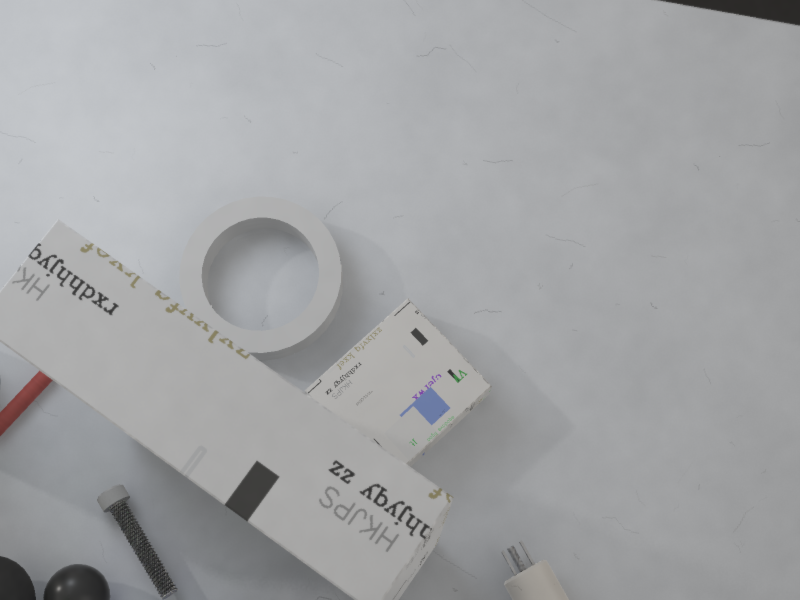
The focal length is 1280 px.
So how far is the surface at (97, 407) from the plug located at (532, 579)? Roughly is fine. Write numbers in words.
Thirty-four centimetres

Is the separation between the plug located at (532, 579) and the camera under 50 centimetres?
No

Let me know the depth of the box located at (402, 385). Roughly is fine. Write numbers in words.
Eighty centimetres

